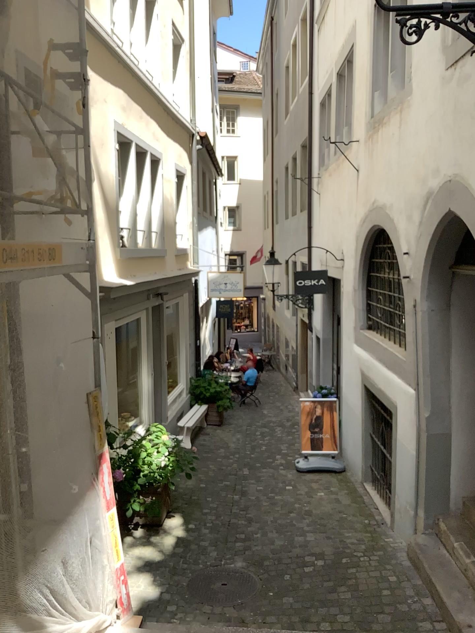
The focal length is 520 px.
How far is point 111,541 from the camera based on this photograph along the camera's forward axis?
4141mm

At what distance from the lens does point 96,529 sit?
12.3 feet

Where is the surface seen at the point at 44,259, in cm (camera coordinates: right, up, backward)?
(-107, 30, -288)

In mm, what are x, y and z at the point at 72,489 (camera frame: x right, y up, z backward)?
(-1074, -1128, -3377)

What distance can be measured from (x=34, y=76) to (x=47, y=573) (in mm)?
2692

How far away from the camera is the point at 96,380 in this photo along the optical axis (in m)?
4.02

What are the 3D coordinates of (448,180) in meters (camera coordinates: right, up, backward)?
(1.71, 1.10, -4.29)

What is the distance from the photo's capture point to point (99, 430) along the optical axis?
4.04 metres

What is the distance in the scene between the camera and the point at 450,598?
4242 millimetres

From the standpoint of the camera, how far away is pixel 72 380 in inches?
134

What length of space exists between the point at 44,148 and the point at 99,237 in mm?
1095

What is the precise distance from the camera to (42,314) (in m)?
2.86

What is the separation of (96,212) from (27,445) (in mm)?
1894

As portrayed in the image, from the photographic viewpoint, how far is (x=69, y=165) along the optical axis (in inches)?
127

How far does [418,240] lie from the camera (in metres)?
4.77

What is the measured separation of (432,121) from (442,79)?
0.35 meters
